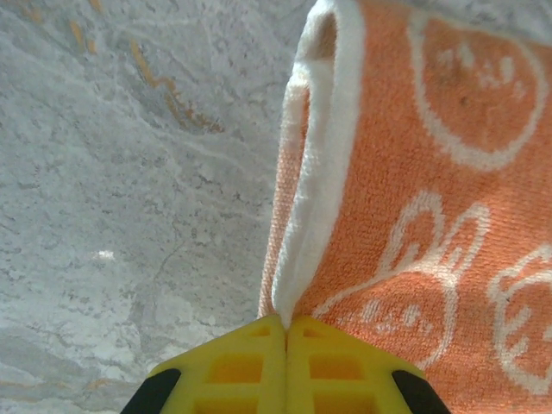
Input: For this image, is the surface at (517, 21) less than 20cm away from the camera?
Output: yes
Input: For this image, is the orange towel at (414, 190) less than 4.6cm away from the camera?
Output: no
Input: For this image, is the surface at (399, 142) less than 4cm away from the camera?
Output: no
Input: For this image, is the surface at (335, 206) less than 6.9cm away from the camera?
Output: no
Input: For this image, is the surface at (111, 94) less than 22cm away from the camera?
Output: yes
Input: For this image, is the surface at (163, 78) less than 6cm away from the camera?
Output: no
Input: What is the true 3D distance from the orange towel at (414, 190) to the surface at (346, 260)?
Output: 2.8cm
